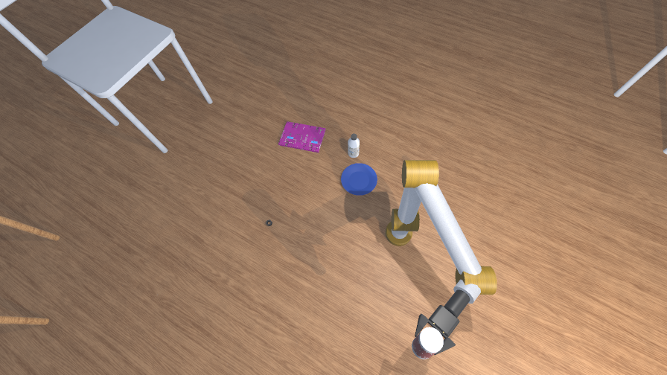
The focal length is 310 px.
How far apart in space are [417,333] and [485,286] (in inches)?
10.36

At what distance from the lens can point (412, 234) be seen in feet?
4.505

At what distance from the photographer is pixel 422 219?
143.5 cm

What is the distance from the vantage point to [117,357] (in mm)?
1245

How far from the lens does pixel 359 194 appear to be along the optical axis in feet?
4.865

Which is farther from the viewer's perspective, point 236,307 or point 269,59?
point 269,59

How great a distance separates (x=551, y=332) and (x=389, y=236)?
28.33 inches

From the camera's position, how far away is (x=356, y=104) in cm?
174.1

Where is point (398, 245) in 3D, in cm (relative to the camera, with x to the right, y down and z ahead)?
(28.9, 25.6, 136.7)

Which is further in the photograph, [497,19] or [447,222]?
[497,19]

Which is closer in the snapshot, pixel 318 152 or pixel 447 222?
pixel 447 222

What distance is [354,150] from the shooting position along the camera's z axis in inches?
60.26

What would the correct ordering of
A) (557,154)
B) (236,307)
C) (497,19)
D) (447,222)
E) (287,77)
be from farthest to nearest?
(497,19), (287,77), (557,154), (236,307), (447,222)

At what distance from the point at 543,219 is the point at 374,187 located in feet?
2.563

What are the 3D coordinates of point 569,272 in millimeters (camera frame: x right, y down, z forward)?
(999, 360, 1304)

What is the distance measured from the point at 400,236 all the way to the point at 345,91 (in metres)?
0.923

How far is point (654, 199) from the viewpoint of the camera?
142.5 cm

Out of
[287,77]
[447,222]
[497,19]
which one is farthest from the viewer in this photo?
[497,19]

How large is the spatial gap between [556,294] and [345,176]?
3.368 ft

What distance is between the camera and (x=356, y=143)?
58.67 inches

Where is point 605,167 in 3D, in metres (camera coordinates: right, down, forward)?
(1.326, -0.096, 1.504)

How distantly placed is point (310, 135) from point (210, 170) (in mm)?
553

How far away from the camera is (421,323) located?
0.913 meters
